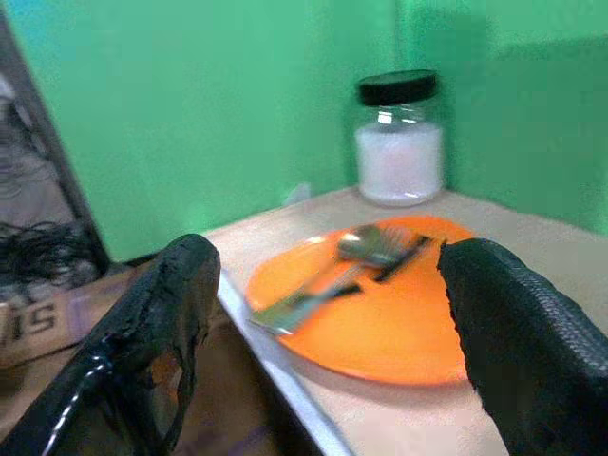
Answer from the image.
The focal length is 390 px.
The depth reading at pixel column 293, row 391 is 10.4 inches.
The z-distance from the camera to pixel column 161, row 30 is 16.4 inches.
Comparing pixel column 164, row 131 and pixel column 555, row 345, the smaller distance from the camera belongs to pixel column 555, row 345.
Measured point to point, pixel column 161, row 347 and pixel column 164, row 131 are 16.8 inches apart.
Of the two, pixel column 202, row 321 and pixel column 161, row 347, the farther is pixel column 202, row 321.
